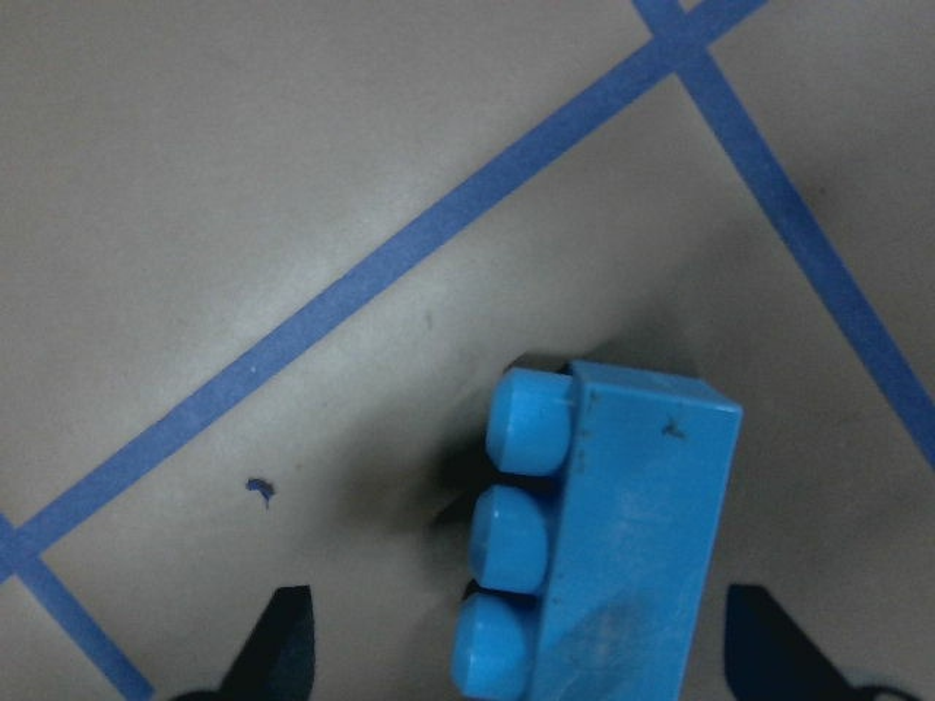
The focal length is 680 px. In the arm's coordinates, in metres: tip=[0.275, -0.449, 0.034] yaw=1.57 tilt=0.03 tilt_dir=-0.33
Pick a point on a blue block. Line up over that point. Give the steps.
Blue block: at (589, 565)
Spot straight below the gripper: (521, 574)
Error right in the picture ≈ 0.017 m
Error up in the picture ≈ 0.004 m
Picture right, in the arm's axes = (cos(yaw), sin(yaw)) = (cos(1.57), sin(1.57)) = (0.001, 1.000)
Picture up, in the arm's axes = (-sin(yaw), cos(yaw)) = (-1.000, 0.001)
Move = error right × picture right + error up × picture up = 0.017 × (0.001, 1.000) + 0.004 × (-1.000, 0.001) = (-0.004, 0.017) m
Target = tip + move = (0.275, -0.449) + (-0.004, 0.017) = (0.271, -0.432) m
Length of the move = √((-0.004)² + 0.017²) = 0.017 m
Lined up before the move (within 0.02 m)? 0.017 < 0.02, so yes
